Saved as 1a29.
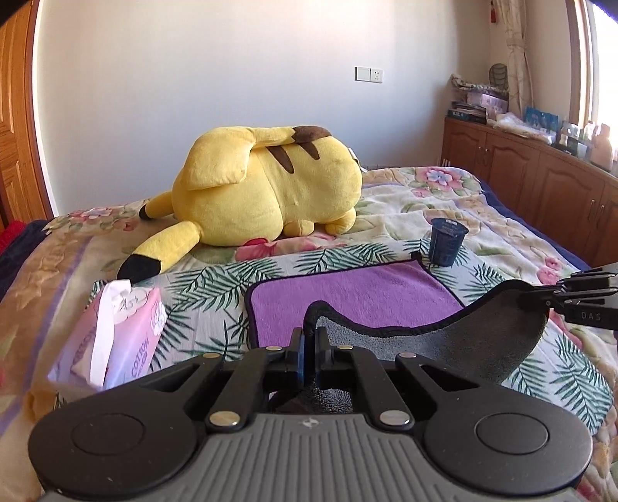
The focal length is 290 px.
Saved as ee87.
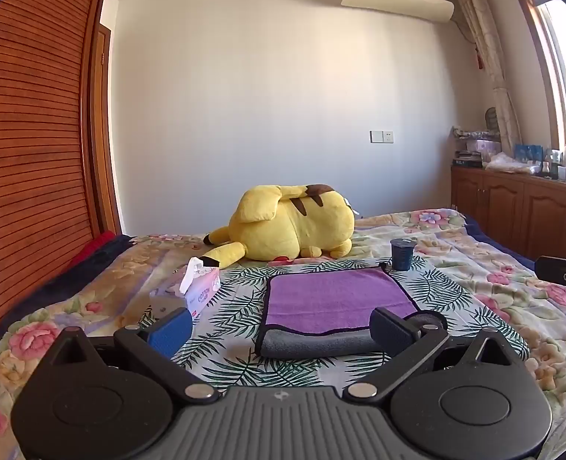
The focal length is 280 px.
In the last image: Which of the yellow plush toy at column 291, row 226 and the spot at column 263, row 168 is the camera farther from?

spot at column 263, row 168

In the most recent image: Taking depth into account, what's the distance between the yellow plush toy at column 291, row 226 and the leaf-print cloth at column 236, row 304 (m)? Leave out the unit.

0.338

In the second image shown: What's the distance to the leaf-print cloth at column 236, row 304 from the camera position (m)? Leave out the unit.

0.528

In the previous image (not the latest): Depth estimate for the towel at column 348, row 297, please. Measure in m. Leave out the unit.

0.376

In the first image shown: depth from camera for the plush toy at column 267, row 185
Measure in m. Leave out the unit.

0.507

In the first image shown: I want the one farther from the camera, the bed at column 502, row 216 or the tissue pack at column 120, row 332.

bed

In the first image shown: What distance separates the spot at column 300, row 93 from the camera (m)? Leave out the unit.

1.300

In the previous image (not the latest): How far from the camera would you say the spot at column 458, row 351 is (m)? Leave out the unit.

0.211

